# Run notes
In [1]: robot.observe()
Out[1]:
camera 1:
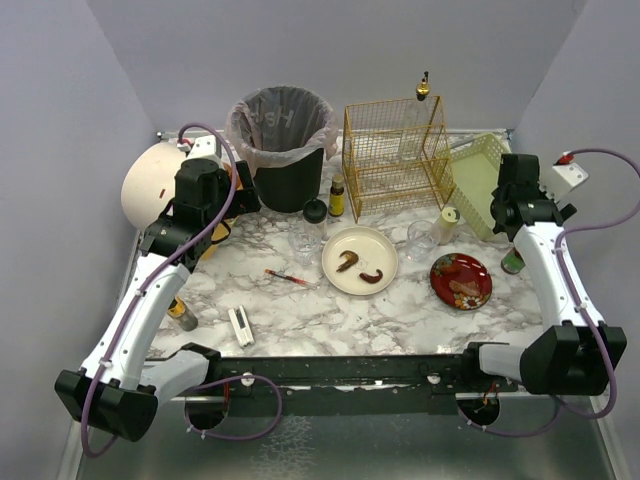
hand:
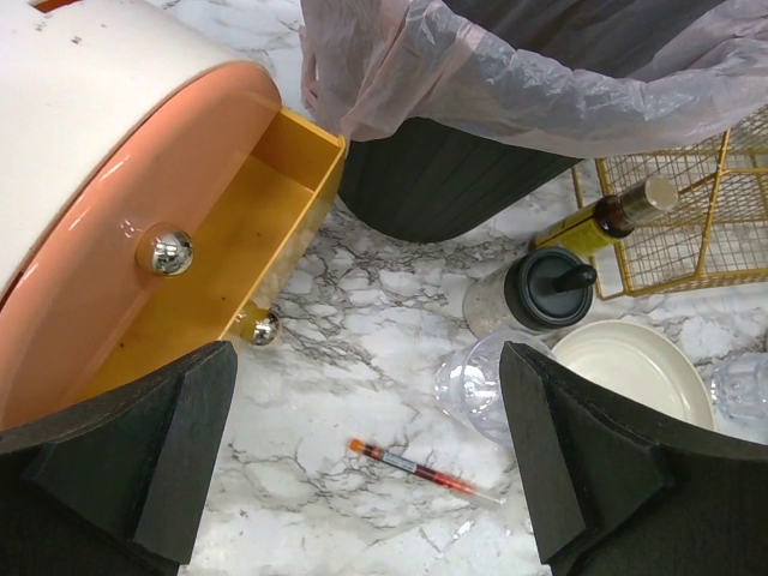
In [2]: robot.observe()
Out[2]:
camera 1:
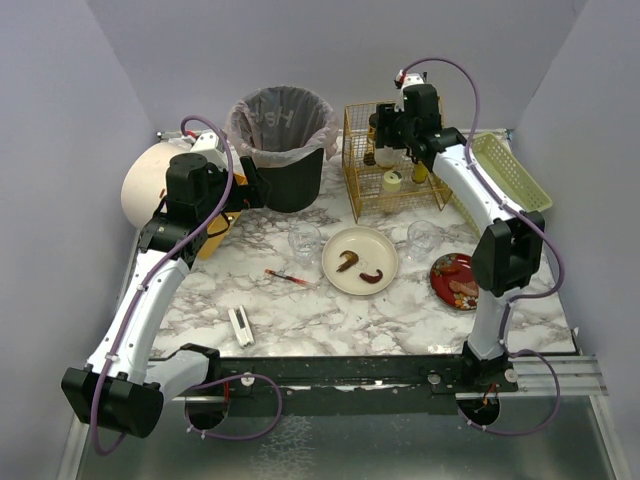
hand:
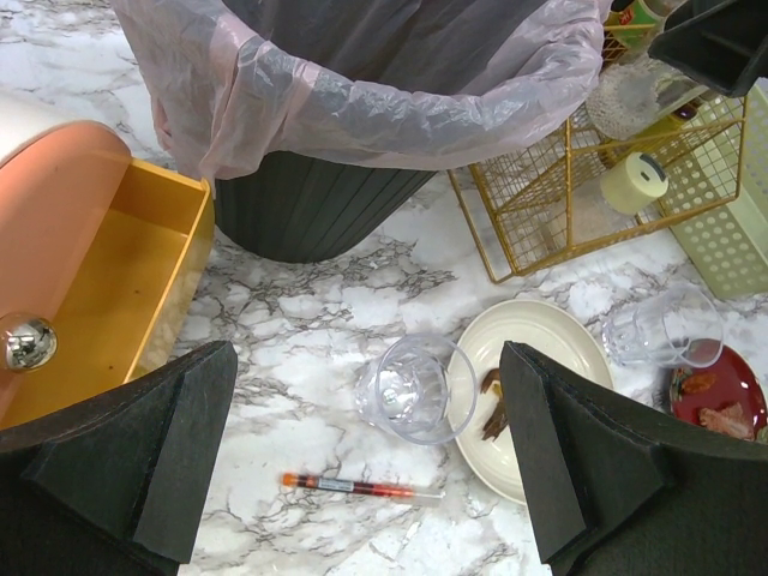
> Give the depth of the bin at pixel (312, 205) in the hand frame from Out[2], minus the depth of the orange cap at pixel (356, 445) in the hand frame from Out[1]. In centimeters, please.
-9.4 centimetres
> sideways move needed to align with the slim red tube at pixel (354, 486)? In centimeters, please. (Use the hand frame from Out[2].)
Left: 2.2 centimetres
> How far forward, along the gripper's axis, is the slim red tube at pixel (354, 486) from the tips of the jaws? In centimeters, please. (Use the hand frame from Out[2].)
4.9 centimetres
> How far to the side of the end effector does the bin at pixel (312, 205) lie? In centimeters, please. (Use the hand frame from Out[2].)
Left: 4.1 centimetres
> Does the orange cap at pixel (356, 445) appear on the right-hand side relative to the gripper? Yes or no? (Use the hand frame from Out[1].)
No
